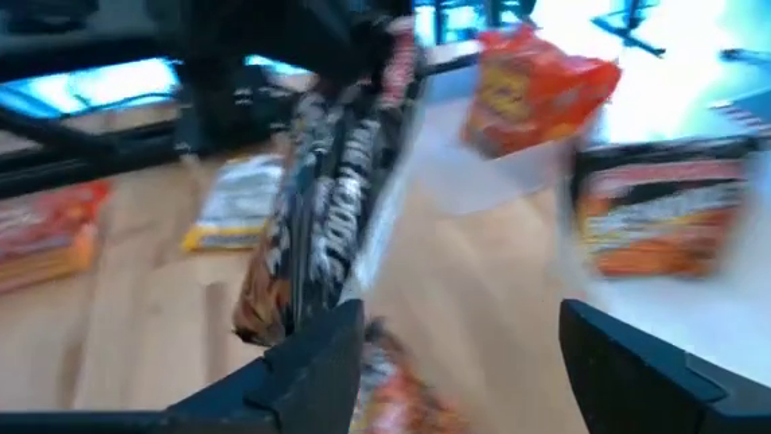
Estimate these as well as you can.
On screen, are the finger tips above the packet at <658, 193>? No.
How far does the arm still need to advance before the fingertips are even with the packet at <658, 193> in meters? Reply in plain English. Something like 0.207 metres.
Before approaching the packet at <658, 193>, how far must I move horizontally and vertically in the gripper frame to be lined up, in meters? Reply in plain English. Go 0.156 metres right and 0.020 metres down.
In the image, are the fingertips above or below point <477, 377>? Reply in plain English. The fingertips appear above point <477, 377> in the image.
